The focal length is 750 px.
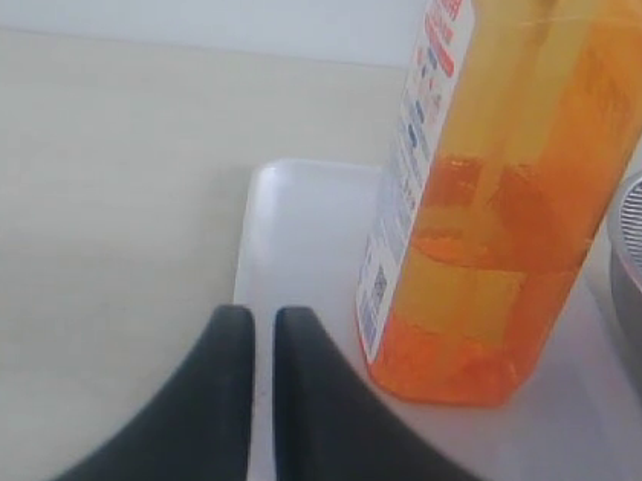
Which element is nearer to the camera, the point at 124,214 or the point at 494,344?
the point at 494,344

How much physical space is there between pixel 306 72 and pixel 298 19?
0.149 feet

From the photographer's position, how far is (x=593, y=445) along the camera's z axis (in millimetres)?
349

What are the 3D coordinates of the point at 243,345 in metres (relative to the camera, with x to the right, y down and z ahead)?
(-0.010, 0.014, 0.102)

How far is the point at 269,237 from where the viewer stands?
0.432 m

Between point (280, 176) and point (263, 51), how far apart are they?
0.192m

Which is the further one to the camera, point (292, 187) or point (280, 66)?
point (280, 66)

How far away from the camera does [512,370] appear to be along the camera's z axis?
33.4cm

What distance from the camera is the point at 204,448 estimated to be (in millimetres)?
75

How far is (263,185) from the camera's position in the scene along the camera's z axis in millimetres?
469

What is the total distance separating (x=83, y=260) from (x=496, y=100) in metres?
0.240

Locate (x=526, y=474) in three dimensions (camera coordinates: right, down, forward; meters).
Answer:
(0.085, 0.097, 0.331)

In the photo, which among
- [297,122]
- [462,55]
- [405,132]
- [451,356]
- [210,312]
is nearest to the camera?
[462,55]

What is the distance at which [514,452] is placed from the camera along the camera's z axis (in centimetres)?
33.9

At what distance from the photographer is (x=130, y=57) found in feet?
1.948

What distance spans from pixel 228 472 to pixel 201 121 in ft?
1.560

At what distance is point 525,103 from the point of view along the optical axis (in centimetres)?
24.8

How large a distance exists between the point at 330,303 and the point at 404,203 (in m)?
0.117

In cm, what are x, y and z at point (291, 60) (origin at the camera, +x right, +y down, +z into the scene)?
(-2.5, -15.4, 63.1)

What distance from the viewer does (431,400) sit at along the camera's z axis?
345 millimetres

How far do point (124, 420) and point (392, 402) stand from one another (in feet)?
0.388

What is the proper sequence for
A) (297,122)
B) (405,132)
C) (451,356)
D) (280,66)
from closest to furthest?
(405,132) < (451,356) < (297,122) < (280,66)

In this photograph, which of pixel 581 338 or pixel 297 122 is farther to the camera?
pixel 297 122
